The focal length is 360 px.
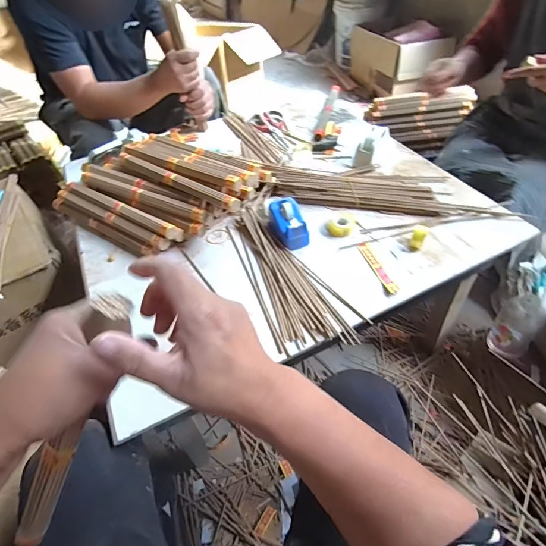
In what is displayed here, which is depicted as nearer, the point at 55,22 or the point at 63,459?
the point at 63,459

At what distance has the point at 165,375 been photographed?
0.218 metres

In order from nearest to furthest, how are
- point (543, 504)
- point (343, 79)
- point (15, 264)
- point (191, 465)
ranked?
point (543, 504), point (15, 264), point (191, 465), point (343, 79)

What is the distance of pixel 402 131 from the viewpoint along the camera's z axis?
1.154 metres

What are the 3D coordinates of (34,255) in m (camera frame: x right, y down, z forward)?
(-0.522, -0.038, 0.780)

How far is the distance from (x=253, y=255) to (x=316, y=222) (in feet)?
0.497

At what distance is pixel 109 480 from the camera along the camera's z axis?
44.4 centimetres

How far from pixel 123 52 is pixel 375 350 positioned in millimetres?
1170

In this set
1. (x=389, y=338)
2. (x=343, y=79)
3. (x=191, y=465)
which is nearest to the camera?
(x=191, y=465)

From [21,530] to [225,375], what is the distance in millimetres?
306

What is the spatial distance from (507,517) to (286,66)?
248.6cm

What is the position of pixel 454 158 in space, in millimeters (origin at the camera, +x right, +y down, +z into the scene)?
(430, -272, 847)

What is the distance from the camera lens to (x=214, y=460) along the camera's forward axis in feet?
2.742

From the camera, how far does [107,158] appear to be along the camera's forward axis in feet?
2.602

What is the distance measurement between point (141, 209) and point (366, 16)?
1.945m

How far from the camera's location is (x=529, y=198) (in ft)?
2.433

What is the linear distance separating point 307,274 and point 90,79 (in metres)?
0.821

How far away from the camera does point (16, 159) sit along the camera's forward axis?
4.151 ft

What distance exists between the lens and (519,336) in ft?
3.062

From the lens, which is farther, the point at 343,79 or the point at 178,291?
the point at 343,79

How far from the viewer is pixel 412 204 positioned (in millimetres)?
708

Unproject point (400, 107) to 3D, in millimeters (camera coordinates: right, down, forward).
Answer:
(409, -531, 1143)

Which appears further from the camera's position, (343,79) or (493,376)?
(343,79)
